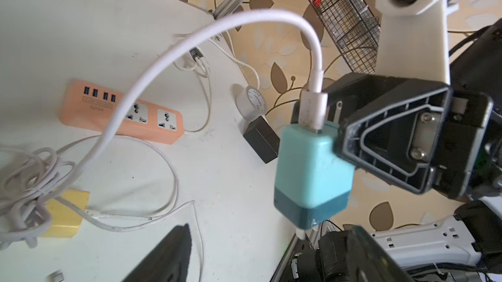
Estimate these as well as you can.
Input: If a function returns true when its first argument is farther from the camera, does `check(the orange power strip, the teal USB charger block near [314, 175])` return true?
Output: yes
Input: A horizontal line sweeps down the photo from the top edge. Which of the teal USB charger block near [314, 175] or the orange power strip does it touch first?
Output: the orange power strip
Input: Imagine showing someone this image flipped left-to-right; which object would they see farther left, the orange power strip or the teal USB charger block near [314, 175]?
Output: the teal USB charger block
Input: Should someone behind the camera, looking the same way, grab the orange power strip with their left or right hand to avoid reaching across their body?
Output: left
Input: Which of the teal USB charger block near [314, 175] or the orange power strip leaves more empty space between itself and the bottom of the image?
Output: the orange power strip
